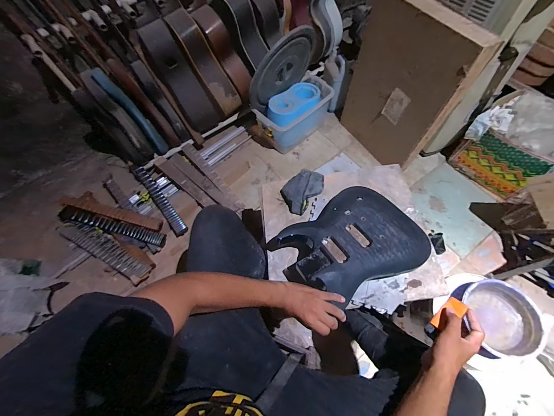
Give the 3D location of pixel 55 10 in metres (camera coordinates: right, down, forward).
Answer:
(-0.804, -0.717, 0.884)

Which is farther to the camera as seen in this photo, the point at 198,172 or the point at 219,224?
the point at 198,172

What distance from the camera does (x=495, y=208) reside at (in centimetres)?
116.2

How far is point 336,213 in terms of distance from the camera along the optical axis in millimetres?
726

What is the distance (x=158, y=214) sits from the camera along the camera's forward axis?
1236 millimetres

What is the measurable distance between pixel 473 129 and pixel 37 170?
227.7 centimetres

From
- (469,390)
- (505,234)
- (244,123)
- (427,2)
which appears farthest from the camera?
(244,123)

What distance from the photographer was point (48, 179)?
55.46 inches

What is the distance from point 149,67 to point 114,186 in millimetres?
593

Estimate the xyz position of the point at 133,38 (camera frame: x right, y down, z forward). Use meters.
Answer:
(-0.626, -0.739, 1.065)

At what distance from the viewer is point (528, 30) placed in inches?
36.18

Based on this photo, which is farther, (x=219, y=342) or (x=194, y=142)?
(x=194, y=142)

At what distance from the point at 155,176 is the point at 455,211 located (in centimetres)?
161.9

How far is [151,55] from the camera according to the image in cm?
107.0

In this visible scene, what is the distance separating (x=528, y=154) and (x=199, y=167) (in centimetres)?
147.1

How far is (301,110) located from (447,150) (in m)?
0.811

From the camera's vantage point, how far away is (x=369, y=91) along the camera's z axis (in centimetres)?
117.8

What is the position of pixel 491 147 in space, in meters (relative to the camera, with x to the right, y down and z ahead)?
(0.964, -0.272, 1.098)

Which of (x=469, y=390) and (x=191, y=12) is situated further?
(x=191, y=12)

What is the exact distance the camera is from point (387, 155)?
4.139ft

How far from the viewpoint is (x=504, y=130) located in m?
1.091

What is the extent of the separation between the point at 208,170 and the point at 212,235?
2.492ft

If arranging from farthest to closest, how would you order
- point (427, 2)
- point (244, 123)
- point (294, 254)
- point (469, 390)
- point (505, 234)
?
point (244, 123) → point (505, 234) → point (427, 2) → point (294, 254) → point (469, 390)
